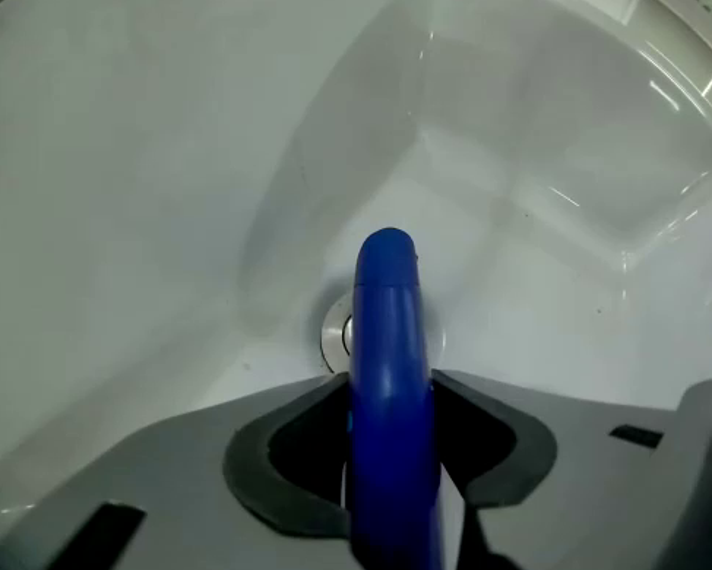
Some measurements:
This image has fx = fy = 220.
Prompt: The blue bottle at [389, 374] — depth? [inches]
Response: 2.6 inches

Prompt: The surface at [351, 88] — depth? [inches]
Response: 3.7 inches

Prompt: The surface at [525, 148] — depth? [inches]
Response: 4.8 inches

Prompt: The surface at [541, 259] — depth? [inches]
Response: 4.7 inches

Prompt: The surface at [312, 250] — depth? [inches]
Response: 4.7 inches

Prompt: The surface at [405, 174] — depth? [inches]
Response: 5.3 inches

